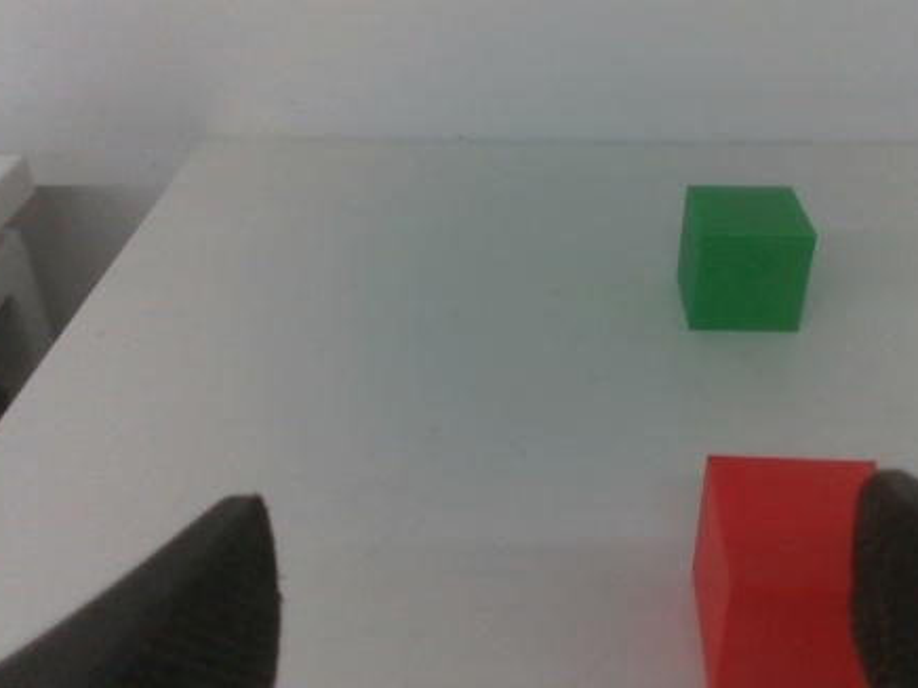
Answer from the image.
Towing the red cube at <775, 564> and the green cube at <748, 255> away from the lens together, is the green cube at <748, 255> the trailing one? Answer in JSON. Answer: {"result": "no"}
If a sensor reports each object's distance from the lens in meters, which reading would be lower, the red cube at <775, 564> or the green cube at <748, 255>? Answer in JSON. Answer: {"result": "the red cube"}
